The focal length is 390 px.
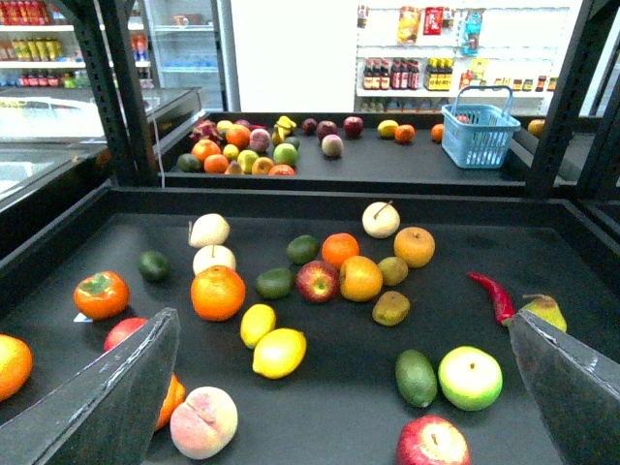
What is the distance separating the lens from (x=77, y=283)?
2.579 feet

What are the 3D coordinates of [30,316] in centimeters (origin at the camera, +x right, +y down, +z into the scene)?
(-51.6, 14.6, 70.5)

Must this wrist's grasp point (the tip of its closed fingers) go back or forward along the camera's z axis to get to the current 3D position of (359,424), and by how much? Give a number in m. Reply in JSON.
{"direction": "forward", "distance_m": 0.424}

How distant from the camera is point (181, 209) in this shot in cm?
104.4

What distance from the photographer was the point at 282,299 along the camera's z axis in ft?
2.44

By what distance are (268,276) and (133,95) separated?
601 mm

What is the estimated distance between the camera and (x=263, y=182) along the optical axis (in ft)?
3.79

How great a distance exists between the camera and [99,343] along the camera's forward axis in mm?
650

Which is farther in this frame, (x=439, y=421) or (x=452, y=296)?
(x=452, y=296)

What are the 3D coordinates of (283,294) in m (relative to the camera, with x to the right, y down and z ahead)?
(-0.051, 0.109, 0.739)

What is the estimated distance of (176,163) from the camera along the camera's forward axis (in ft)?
4.97

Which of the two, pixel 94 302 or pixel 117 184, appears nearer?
pixel 94 302

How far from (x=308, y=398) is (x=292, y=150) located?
1.09 meters

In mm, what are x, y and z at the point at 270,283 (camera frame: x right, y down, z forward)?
(-74, 87, 731)

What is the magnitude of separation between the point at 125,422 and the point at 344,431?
0.50 m

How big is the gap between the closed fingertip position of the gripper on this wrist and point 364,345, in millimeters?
575

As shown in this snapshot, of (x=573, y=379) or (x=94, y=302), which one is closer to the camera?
(x=573, y=379)

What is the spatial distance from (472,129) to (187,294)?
4.066 ft

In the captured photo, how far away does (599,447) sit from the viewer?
74 millimetres

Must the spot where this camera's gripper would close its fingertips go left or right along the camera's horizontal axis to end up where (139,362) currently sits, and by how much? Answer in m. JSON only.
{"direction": "left", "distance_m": 0.043}

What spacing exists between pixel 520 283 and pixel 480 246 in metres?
0.14

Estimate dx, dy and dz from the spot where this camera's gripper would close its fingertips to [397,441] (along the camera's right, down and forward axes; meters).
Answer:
(0.107, 0.245, 0.401)

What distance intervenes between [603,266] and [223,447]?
0.84 metres

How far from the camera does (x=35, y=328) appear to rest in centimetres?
67.9

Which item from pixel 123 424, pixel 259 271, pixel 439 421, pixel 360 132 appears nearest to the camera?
pixel 123 424

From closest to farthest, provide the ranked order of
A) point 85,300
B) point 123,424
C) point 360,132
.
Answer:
point 123,424 < point 85,300 < point 360,132

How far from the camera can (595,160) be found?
3.334 ft
